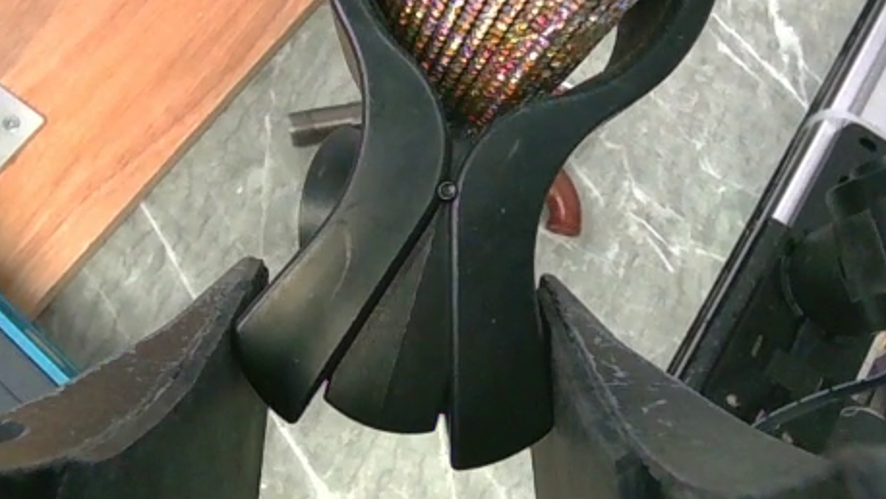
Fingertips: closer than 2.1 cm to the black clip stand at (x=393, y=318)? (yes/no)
No.
